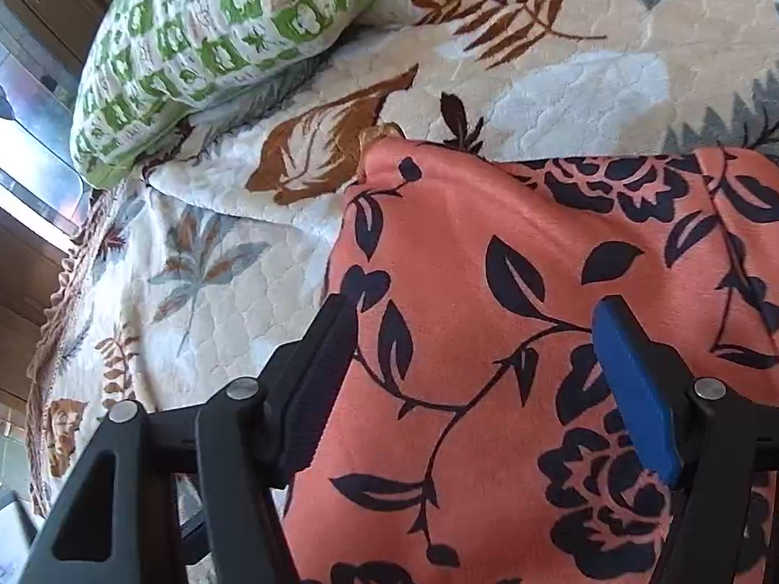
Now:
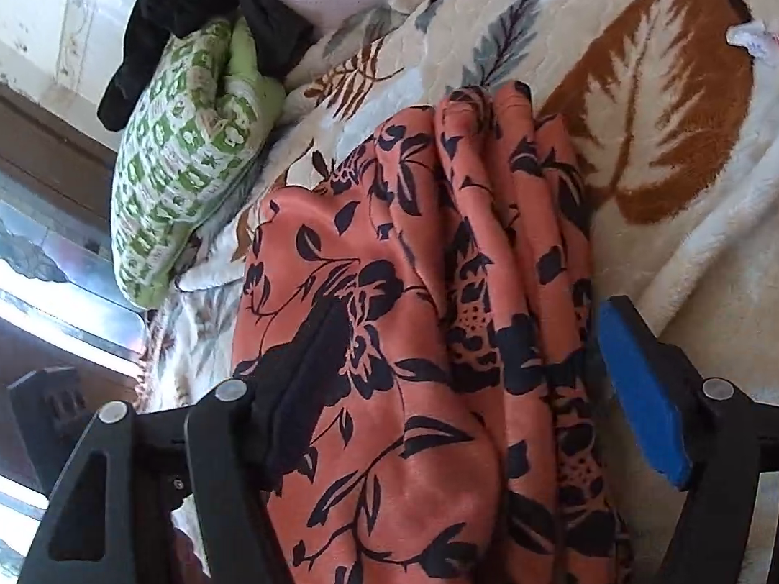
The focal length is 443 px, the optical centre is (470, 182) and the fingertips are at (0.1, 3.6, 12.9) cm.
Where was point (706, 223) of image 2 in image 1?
out of view
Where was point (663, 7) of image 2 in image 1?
out of view
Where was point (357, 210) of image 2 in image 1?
[638, 263]
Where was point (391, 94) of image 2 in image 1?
[612, 75]
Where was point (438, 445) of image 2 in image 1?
out of view
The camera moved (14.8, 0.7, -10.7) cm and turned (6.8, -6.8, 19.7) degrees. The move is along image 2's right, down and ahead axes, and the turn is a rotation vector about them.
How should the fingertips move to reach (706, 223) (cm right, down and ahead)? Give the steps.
In image 1: out of view, so can't triangulate
Depth by eye ≈ 13.5 cm
Right of the camera ≈ 8.1 cm
Down from the camera ≈ 1.4 cm
Offset = (right, down, depth) − fingertips = (8.1, 1.4, 13.5) − (0.1, 3.6, 12.9) = (8.0, -2.2, 0.6) cm
If I closed now, would that point be between the fingertips? no
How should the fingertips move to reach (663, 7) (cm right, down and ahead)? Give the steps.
In image 1: out of view, so can't triangulate
Depth by eye ≈ 19.9 cm
Right of the camera ≈ 9.9 cm
Down from the camera ≈ -9.0 cm
Offset = (right, down, depth) − fingertips = (9.9, -9.0, 19.9) − (0.1, 3.6, 12.9) = (9.8, -12.6, 7.0) cm
If I closed now, would that point be between the fingertips? no
